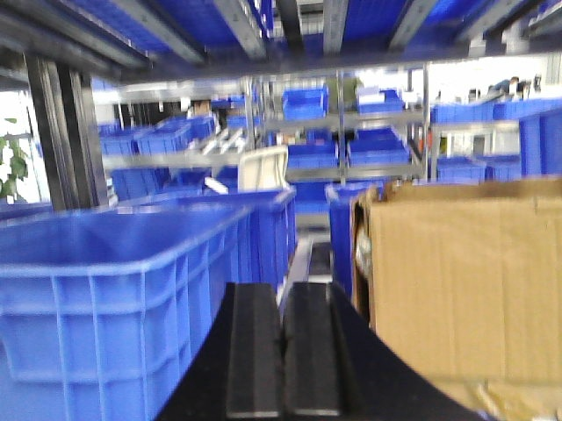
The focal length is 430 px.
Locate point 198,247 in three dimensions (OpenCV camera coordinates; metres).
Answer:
(-0.077, 0.045, 0.389)

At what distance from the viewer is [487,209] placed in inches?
14.46

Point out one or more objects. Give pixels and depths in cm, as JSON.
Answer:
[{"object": "cardboard box", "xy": [456, 280], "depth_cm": 37.6}, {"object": "blue bin", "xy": [114, 289], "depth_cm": 29.0}]

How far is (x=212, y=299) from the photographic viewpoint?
17.38 inches

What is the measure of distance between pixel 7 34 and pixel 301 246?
0.716m

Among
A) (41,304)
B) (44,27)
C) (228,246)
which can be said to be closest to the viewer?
(41,304)

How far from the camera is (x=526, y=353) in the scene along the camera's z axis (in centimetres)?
36.7

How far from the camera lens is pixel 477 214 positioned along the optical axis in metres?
0.369

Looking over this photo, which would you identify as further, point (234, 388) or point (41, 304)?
point (41, 304)

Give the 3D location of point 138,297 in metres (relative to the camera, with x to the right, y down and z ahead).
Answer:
(-0.099, 0.068, 0.295)

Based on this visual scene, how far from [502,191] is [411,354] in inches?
13.30

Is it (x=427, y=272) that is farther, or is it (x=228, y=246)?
(x=228, y=246)

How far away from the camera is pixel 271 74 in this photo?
0.984 m

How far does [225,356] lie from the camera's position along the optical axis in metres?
0.087

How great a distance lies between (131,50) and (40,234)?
0.476m

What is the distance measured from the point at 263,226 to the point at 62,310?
16.89 inches

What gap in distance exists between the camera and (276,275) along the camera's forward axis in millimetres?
732

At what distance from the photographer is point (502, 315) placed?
36.9 cm
